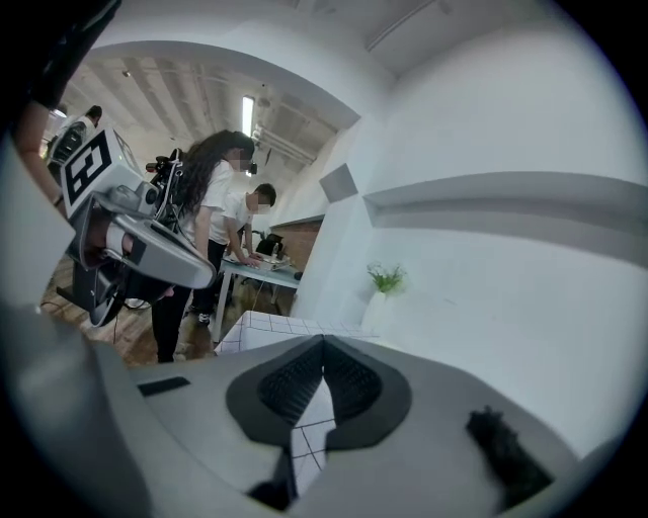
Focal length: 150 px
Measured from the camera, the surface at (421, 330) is 522 mm away.
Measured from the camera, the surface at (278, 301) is 2224 mm away.
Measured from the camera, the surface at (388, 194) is 768 mm away.
